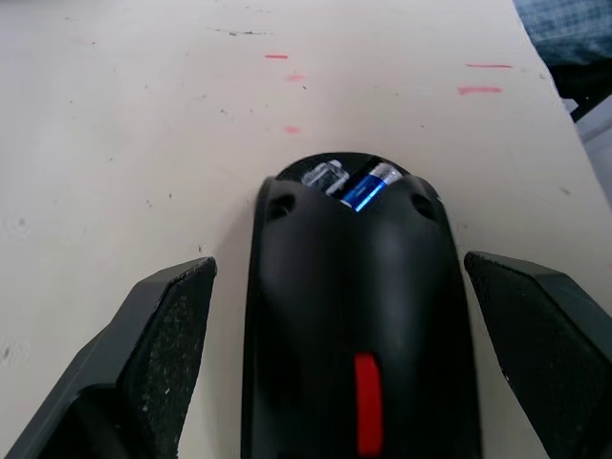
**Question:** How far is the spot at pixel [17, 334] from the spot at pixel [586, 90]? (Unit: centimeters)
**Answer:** Close to 102.5 cm.

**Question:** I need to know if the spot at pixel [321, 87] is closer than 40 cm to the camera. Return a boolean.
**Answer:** true

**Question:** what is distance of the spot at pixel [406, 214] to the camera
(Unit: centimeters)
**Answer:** Around 10.8 cm.

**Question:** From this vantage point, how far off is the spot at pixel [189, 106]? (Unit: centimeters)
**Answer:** It's 16.6 cm away.

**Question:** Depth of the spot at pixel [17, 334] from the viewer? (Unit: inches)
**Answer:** Depth: 4.3 in.

